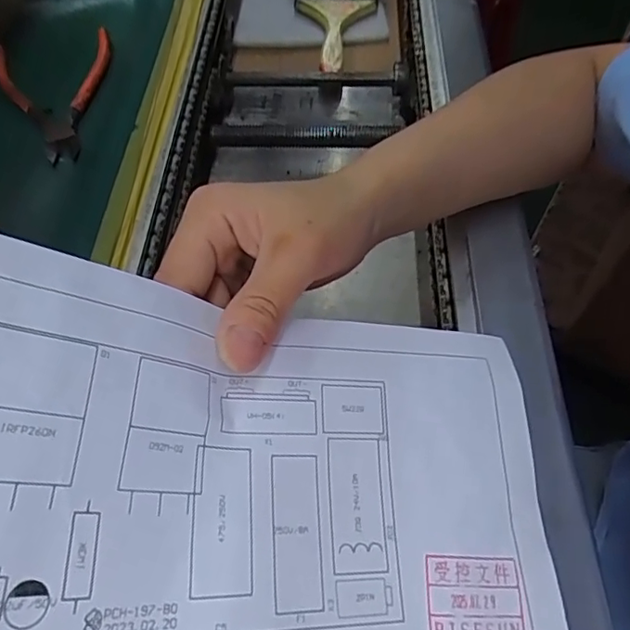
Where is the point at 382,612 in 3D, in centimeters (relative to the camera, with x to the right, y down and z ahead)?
(2.3, 10.0, 19.5)

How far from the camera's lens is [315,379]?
0.21m

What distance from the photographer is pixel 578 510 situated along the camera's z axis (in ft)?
0.87

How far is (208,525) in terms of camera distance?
0.601ft

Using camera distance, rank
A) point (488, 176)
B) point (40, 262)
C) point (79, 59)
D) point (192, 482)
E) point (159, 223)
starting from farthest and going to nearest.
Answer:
point (79, 59) → point (159, 223) → point (488, 176) → point (192, 482) → point (40, 262)

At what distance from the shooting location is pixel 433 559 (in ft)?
0.68

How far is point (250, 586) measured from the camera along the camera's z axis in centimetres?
18.2

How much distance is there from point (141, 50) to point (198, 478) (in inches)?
15.57

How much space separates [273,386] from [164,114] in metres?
0.28

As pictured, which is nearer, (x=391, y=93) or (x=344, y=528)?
(x=344, y=528)

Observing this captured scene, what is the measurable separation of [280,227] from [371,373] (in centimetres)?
6.8

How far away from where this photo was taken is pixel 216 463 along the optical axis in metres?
0.19

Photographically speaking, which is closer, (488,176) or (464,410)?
(464,410)

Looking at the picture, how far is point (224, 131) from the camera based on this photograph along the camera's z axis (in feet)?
1.66

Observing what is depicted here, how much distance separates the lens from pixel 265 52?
0.62 m

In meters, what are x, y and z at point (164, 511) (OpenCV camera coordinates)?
(-0.047, 0.061, 0.175)

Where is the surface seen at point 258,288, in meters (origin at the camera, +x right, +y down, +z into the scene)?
(-0.021, -0.010, 0.203)

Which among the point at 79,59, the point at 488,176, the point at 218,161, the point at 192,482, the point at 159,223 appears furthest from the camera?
the point at 218,161

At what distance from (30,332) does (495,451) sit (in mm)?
178

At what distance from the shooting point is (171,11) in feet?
1.52

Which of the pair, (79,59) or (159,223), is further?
(79,59)

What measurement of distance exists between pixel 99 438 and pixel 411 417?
0.12 meters

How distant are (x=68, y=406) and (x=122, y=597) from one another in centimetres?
5.6
